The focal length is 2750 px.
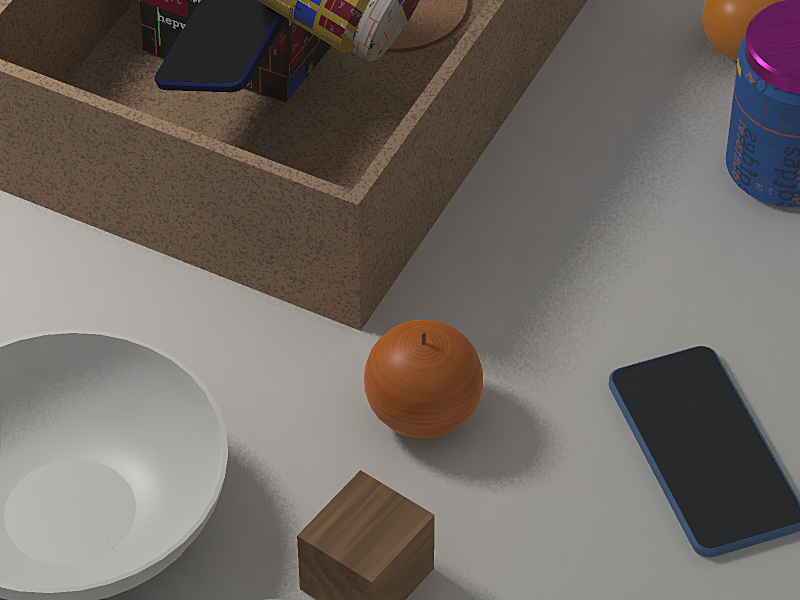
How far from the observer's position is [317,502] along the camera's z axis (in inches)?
67.01

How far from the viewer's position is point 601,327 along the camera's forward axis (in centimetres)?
179.5

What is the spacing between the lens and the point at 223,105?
192.6cm

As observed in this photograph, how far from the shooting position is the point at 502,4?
1824 millimetres

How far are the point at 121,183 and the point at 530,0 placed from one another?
30.8 cm

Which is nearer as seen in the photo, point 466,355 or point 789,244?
point 466,355

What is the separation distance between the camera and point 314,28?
1.81m

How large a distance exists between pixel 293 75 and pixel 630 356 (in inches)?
12.81

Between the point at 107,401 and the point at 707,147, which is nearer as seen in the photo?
the point at 107,401

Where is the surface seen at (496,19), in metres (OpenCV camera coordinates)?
(0.064, -0.186, 1.823)

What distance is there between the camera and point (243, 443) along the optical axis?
1.73 metres

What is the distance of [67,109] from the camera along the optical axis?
177.6 cm

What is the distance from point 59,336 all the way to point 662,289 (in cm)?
39.9

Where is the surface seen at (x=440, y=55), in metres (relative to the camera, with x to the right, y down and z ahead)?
(0.029, -0.174, 1.958)

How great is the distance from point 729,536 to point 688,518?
0.090 ft

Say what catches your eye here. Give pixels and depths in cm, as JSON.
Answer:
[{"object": "phone", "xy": [706, 451], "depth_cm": 171.7}]

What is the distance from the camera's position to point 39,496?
1701 mm
